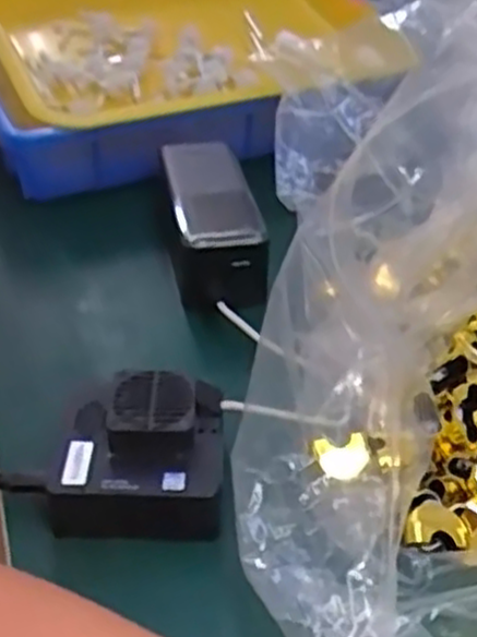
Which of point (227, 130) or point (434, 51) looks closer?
point (434, 51)

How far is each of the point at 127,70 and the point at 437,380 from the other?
0.367 metres

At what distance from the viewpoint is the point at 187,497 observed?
0.362 metres

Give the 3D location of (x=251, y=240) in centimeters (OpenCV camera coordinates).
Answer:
(0.8, -4.7, 49.3)

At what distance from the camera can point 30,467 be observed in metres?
0.403

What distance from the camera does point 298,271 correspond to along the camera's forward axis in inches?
14.05

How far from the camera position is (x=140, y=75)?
2.127 ft

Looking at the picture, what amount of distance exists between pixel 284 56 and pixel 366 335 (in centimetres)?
28.9

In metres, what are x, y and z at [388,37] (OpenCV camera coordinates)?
(0.100, -0.187, 0.546)

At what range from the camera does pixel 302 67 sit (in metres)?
0.595

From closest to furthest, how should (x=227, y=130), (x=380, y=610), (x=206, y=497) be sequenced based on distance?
(x=380, y=610)
(x=206, y=497)
(x=227, y=130)

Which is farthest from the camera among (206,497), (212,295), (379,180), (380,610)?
(379,180)

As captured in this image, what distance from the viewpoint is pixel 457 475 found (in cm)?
38.2

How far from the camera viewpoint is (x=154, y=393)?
0.390 m

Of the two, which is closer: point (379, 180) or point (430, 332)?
point (430, 332)

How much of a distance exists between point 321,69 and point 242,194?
134 millimetres

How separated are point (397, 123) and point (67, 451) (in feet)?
1.016

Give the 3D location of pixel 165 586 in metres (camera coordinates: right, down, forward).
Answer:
(-0.035, 0.129, 0.395)

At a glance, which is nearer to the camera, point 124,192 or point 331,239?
point 331,239

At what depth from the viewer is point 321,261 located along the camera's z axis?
0.353 metres

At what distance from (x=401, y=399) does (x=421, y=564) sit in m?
0.097

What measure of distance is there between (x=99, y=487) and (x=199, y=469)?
45 millimetres

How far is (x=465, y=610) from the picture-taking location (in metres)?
0.332
